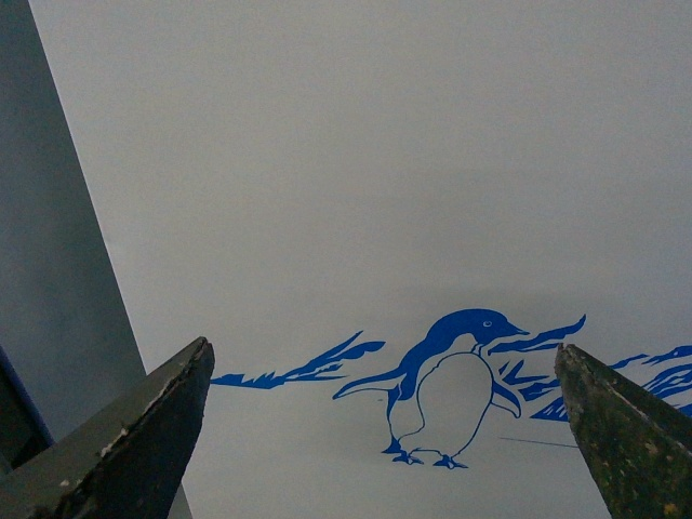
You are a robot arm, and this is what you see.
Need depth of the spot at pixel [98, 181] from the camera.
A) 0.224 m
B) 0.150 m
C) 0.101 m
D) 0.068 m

A

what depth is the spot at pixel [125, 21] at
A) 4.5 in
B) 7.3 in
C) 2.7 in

B

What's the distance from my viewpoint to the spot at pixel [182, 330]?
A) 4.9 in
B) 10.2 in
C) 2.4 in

B

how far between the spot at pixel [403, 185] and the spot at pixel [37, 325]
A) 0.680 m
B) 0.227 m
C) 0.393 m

C

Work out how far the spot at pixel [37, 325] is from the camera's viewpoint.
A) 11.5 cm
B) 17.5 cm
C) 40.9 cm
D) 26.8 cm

C

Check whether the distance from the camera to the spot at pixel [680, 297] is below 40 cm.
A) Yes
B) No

A

